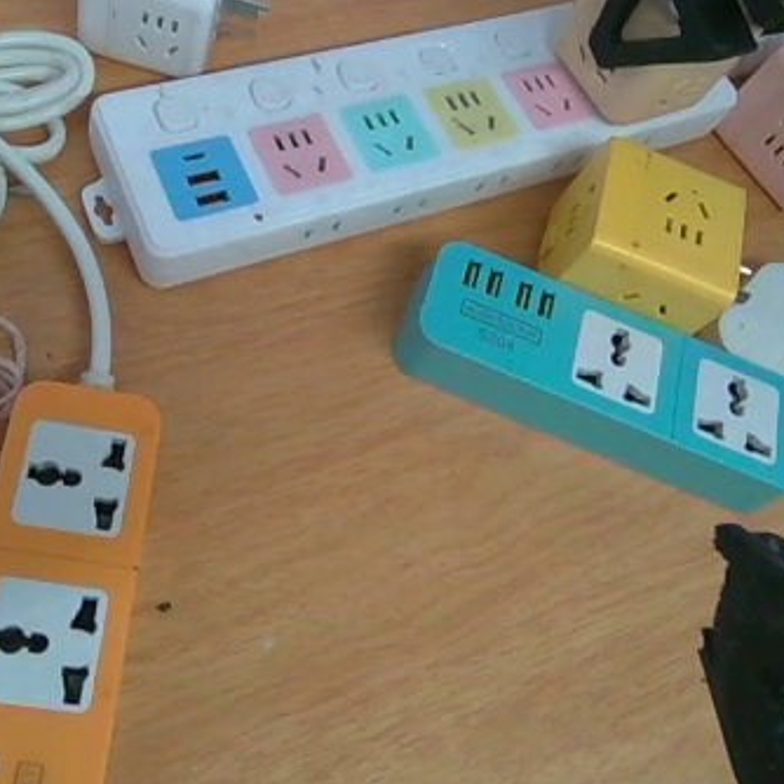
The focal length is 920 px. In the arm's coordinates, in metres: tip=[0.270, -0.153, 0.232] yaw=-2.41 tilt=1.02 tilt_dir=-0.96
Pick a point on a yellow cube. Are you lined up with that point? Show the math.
Yellow cube: pixel (644, 228)
Spot straight below the gripper: (123, 739)
Offset right in the image ≈ 0.176 m
Offset up in the image ≈ 0.173 m
Image right, in the arm's axes = (cos(yaw), sin(yaw)) = (cos(-2.41), sin(-2.41)) = (-0.744, -0.668)
Image up, in the arm's axes = (-sin(yaw), cos(yaw)) = (0.668, -0.744)
Move = offset right · image right + offset up · image up = 0.176 · (-0.744, -0.668) + 0.173 · (0.668, -0.744) = (-0.015, -0.246) m
Goal = tip + move = (0.270, -0.153) + (-0.015, -0.246) = (0.255, -0.399) m
Length of the move = √((-0.015)² + (-0.246)²) = 0.246 m
Lined up (within 0.02 m)? 0.246 ≥ 0.02, so no
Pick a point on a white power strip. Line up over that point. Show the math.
White power strip: pixel (238, 167)
Spot straight below the gripper: (123, 739)
Offset right in the image ≈ 0.024 m
Offset up in the image ≈ 0.199 m
Image right, in the arm's axes = (cos(yaw), sin(yaw)) = (cos(-2.41), sin(-2.41)) = (-0.744, -0.668)
Image up, in the arm's axes = (-sin(yaw), cos(yaw)) = (0.668, -0.744)
Move = offset right · image right + offset up · image up = 0.024 · (-0.744, -0.668) + 0.199 · (0.668, -0.744) = (0.115, -0.164) m
Goal = tip + move = (0.270, -0.153) + (0.115, -0.164) = (0.385, -0.317) m
Length of the move = √(0.115² + (-0.164)²) = 0.200 m
Lined up already (within 0.02 m)? 0.200 ≥ 0.02, so no
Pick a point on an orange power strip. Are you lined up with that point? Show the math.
Orange power strip: pixel (24, 721)
Spot straight below the gripper: (123, 739)
Offset right in the image ≈ -0.029 m
Offset up in the image ≈ 0.002 m
Image right, in the arm's axes = (cos(yaw), sin(yaw)) = (cos(-2.41), sin(-2.41)) = (-0.744, -0.668)
Image up, in the arm's axes = (-sin(yaw), cos(yaw)) = (0.668, -0.744)
Move = offset right · image right + offset up · image up = -0.029 · (-0.744, -0.668) + 0.002 · (0.668, -0.744) = (0.023, 0.018) m
Goal = tip + move = (0.270, -0.153) + (0.023, 0.018) = (0.293, -0.135) m
Length of the move = √(0.023² + 0.018²) = 0.029 m
Lined up (within 0.02 m)? 0.029 ≥ 0.02, so no
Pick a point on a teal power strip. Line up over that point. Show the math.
Teal power strip: pixel (498, 334)
Spot straight below the gripper: (123, 739)
Offset right in the image ≈ 0.125 m
Offset up in the image ≈ 0.138 m
Image right, in the arm's axes = (cos(yaw), sin(yaw)) = (cos(-2.41), sin(-2.41)) = (-0.744, -0.668)
Image up, in the arm's axes = (-sin(yaw), cos(yaw)) = (0.668, -0.744)
Move = offset right · image right + offset up · image up = 0.125 · (-0.744, -0.668) + 0.138 · (0.668, -0.744) = (-0.001, -0.186) m
Goal = tip + move = (0.270, -0.153) + (-0.001, -0.186) = (0.269, -0.339) m
Length of the move = √((-0.001)² + (-0.186)²) = 0.186 m
Lined up already (within 0.02 m)? 0.186 ≥ 0.02, so no
